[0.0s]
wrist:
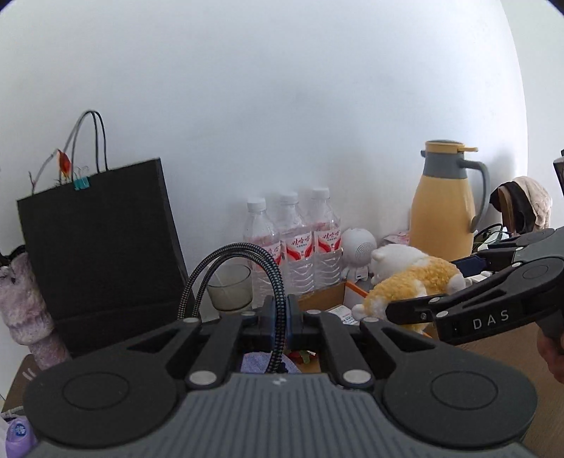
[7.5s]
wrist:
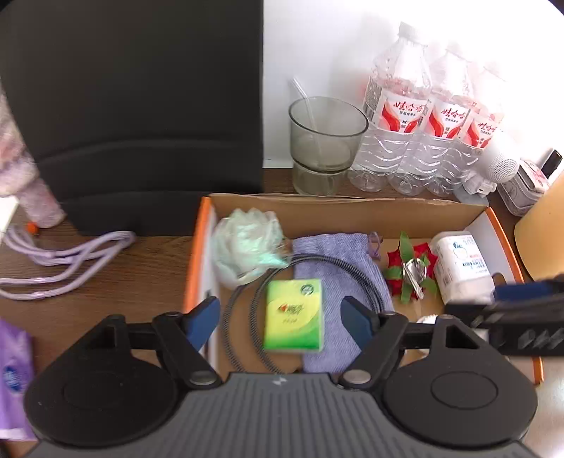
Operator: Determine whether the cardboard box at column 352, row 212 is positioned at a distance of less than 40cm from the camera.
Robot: yes
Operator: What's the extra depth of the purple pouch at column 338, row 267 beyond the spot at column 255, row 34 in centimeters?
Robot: 13.8cm
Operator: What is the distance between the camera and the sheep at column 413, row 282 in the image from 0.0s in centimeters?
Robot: 18.4cm
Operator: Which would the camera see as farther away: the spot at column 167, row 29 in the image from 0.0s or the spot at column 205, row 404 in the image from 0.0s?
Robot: the spot at column 167, row 29 in the image from 0.0s
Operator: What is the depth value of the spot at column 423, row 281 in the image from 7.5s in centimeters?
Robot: 24.0cm
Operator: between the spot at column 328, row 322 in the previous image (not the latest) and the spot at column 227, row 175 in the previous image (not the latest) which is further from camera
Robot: the spot at column 227, row 175 in the previous image (not the latest)
